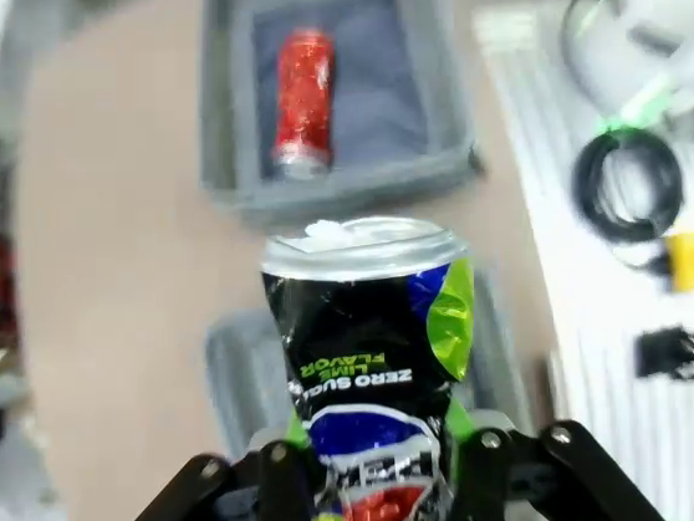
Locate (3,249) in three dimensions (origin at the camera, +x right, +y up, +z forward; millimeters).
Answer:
(-850, 35, 886)

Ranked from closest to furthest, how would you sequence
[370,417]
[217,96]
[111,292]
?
[370,417] < [217,96] < [111,292]

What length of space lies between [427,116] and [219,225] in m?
0.23

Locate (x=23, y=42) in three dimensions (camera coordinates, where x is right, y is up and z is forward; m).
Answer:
(-1.251, 0.849, 1.270)

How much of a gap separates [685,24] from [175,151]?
56.0 centimetres

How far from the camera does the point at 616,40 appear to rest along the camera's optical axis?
404mm

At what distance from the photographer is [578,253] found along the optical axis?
505 millimetres

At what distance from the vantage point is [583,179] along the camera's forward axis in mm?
496

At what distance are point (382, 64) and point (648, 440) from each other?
557mm

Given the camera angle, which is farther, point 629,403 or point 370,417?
point 629,403

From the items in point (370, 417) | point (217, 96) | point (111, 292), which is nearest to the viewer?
point (370, 417)

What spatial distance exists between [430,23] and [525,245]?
242 mm

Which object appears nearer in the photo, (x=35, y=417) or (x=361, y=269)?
(x=361, y=269)

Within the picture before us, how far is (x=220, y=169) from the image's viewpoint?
1.252 ft

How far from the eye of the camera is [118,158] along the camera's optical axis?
1.528 feet

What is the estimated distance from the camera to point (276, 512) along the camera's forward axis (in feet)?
0.28

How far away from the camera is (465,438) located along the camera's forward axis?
0.10 m

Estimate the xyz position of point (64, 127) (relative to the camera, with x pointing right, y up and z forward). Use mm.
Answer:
(-368, 176, 490)

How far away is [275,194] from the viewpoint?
0.35 meters

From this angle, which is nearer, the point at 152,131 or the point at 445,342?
the point at 445,342

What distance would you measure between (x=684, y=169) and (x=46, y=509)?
2025mm

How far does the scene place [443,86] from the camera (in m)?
0.40

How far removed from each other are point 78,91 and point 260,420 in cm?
47.5
